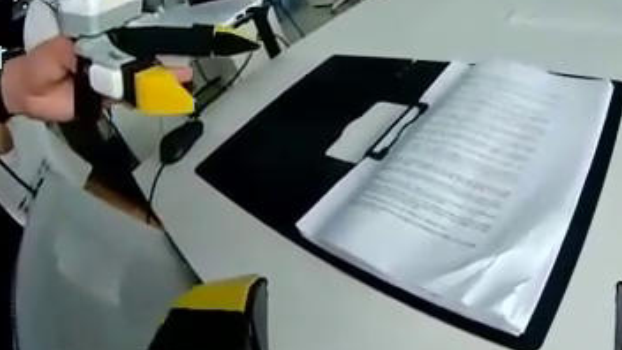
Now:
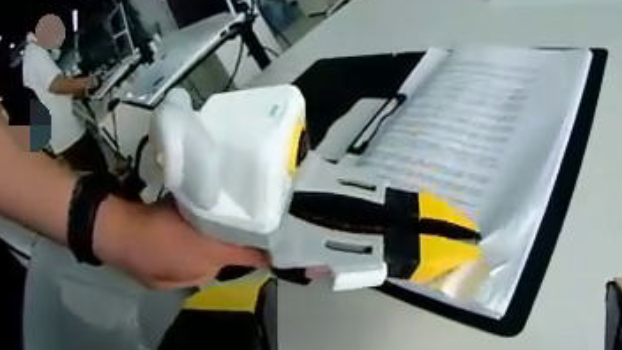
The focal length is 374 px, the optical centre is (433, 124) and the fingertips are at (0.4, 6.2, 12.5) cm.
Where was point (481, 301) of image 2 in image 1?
[501, 316]
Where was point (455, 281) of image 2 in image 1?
[474, 294]
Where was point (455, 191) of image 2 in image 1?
[476, 204]
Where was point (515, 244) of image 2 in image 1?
[536, 264]
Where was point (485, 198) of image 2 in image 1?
[506, 213]
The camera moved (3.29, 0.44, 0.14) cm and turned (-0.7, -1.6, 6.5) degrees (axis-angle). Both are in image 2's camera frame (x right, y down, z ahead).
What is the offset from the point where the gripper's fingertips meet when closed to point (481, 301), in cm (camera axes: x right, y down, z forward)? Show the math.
In image 1: (501, 316)
Lens distortion: too large to triangulate
Depth ≈ 20.5 cm
Right of the camera ≈ 2.9 cm
Down from the camera ≈ 10.6 cm
Offset = (right, down, depth) - fingertips = (2.9, 10.6, 20.5) - (0.4, 6.2, 12.5) = (2.5, 4.4, 8.0) cm
Between the fingers? no
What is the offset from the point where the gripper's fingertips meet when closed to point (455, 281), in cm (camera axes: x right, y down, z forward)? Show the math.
In image 1: (474, 294)
Lens distortion: too large to triangulate
Depth ≈ 21.9 cm
Right of the camera ≈ 1.4 cm
Down from the camera ≈ 9.8 cm
Offset = (right, down, depth) - fingertips = (1.4, 9.8, 21.9) - (0.4, 6.2, 12.5) = (1.0, 3.6, 9.4) cm
Between the fingers? no
